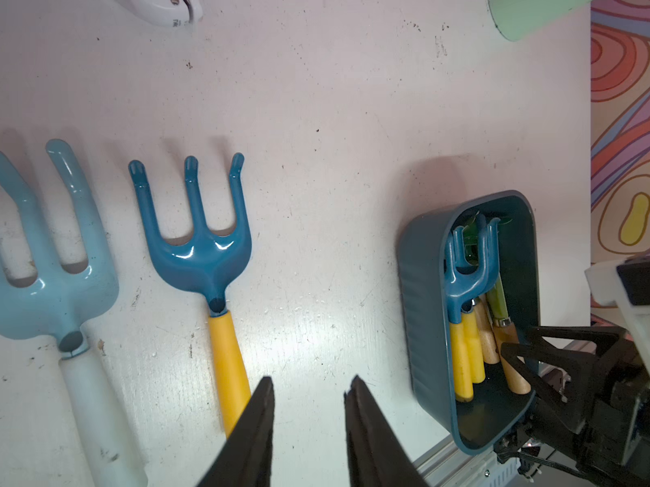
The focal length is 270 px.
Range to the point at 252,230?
The point at 252,230 sits about 0.222 m away.
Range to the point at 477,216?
The point at 477,216 sits about 0.297 m away.
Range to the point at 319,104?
The point at 319,104 sits about 0.246 m away.
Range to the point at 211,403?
The point at 211,403 sits about 0.215 m away.
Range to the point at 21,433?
The point at 21,433 sits about 0.158 m away.
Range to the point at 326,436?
The point at 326,436 sits about 0.274 m away.
